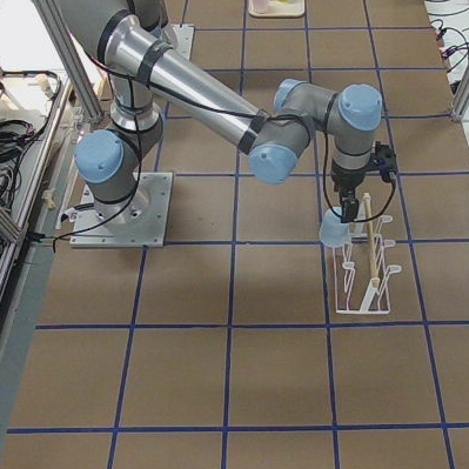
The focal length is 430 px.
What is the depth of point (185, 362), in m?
1.02
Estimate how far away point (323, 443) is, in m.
0.93
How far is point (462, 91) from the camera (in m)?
1.32
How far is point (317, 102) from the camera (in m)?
0.78
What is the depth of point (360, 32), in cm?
165.6
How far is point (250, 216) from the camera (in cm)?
122.6
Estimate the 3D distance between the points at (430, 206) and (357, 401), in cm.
60.0
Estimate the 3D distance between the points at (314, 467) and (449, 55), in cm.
152.8
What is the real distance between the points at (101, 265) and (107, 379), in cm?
31.1
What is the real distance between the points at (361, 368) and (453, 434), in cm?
23.3
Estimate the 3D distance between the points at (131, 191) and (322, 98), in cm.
58.5
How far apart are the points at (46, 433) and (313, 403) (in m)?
0.59
